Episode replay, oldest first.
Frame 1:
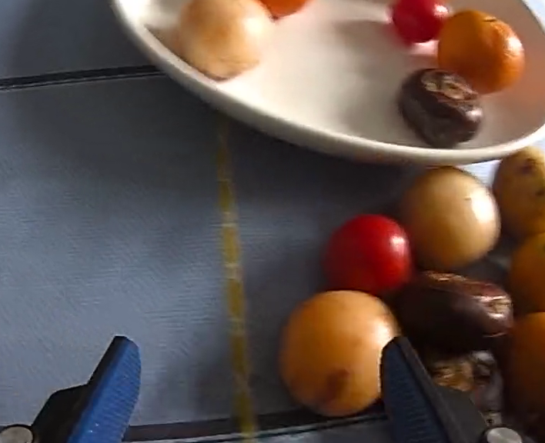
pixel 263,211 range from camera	18.7 centimeters
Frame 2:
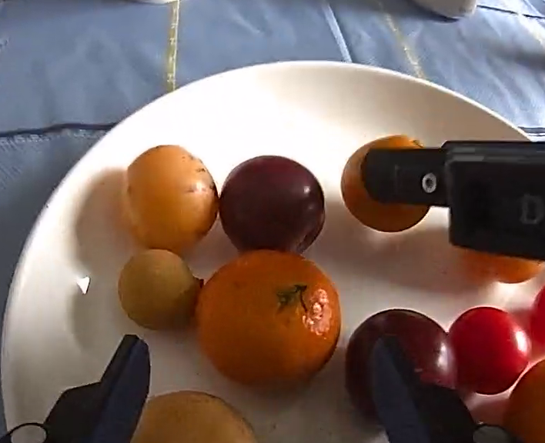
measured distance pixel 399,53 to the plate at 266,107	14.0 centimeters
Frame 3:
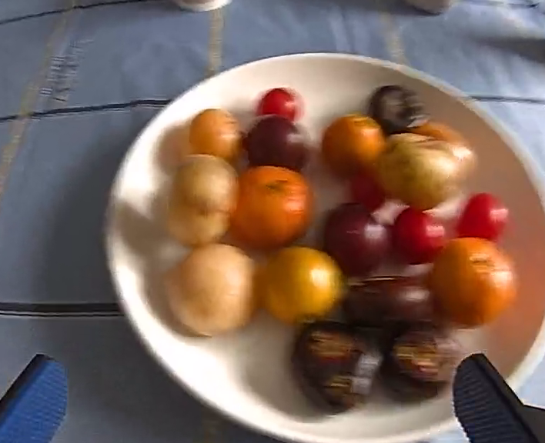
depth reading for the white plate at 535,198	26.0 centimeters
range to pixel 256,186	24.3 centimeters
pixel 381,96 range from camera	30.4 centimeters
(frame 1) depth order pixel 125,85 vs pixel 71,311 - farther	pixel 125,85
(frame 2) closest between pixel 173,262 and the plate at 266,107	pixel 173,262
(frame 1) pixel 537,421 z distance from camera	14.2 centimeters
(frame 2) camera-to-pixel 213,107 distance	20.0 centimeters
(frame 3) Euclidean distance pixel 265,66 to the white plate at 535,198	19.7 centimeters
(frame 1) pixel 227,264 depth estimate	17.3 centimeters
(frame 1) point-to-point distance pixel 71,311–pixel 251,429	7.5 centimeters
